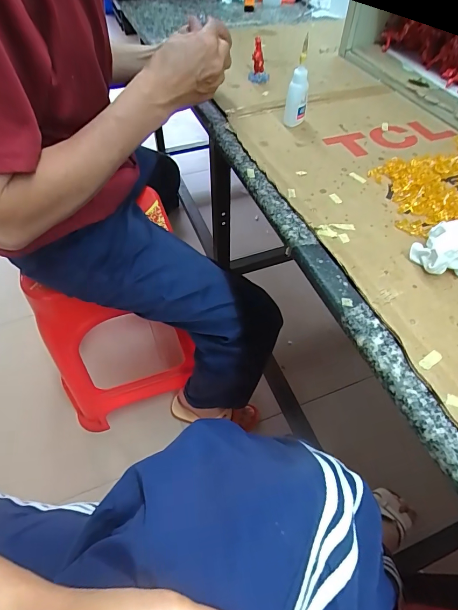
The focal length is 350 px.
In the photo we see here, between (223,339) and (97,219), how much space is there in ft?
0.89

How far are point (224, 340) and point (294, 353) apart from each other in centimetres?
57.0

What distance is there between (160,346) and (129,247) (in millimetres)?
595

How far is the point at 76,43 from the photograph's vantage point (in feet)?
1.48

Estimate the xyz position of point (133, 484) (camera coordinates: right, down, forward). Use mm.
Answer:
(-71, 134, 263)

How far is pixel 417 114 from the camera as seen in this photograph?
49.0 cm

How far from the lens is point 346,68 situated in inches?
23.68

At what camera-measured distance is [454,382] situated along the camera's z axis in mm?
247

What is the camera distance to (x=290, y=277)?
121.6cm

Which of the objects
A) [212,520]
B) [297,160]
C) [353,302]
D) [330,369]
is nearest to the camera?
[212,520]

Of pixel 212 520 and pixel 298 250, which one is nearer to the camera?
pixel 212 520

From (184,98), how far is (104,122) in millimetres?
92

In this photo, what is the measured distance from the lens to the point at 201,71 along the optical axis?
0.37 meters

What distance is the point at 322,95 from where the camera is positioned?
1.733ft

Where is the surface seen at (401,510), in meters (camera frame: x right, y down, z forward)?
(0.351, 0.418, 0.715)

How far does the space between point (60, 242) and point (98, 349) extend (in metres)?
0.69

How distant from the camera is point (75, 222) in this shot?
0.49 meters

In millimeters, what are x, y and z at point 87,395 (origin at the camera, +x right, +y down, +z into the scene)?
(-346, 222, 862)

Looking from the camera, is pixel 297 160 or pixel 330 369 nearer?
pixel 297 160

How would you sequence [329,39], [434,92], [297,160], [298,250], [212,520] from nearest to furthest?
[212,520], [298,250], [297,160], [434,92], [329,39]

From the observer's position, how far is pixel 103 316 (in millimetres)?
675

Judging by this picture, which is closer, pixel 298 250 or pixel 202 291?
pixel 298 250
